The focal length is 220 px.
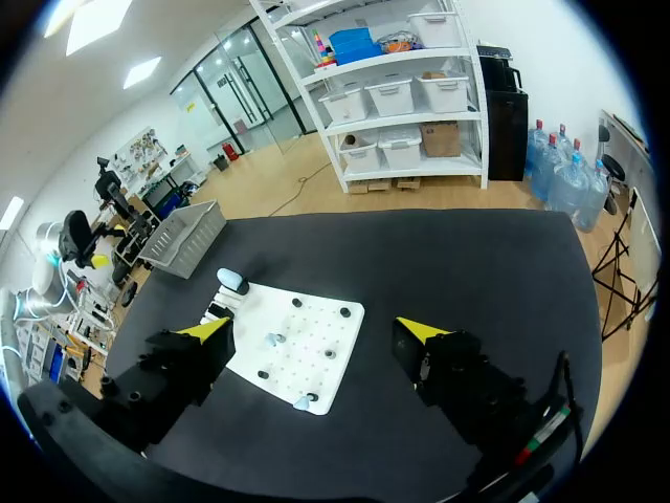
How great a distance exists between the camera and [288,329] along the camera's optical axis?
0.304 m

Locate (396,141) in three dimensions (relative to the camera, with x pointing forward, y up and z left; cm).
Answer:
(134.5, 70.4, -51.1)

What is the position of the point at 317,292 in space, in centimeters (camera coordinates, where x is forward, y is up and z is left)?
(33.8, -7.5, 0.6)

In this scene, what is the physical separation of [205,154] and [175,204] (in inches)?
73.28

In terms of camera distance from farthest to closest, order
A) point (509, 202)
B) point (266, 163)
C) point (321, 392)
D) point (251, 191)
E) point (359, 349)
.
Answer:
point (266, 163) → point (251, 191) → point (509, 202) → point (359, 349) → point (321, 392)

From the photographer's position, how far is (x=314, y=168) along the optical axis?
2.415 m

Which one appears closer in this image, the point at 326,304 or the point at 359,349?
the point at 359,349

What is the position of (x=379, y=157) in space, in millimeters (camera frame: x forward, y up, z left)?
(1544, 655, -436)

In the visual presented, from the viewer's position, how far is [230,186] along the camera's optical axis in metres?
3.154

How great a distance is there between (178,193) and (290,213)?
9.471 ft

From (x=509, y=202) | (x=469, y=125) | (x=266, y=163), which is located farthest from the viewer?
(x=266, y=163)

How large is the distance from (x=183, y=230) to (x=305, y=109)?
10.697 feet

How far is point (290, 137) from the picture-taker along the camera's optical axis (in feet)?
11.781

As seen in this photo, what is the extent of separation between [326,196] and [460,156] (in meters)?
1.194

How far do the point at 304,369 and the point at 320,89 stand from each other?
307.4 cm

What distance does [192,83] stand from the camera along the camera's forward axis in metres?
3.127

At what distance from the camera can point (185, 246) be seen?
50.0 cm

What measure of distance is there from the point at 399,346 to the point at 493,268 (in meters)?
0.251

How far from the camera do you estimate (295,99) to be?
10.042 feet

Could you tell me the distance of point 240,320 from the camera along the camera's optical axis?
348 millimetres

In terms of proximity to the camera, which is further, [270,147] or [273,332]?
[270,147]

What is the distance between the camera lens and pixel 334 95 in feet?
4.045

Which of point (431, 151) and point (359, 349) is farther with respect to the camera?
point (431, 151)
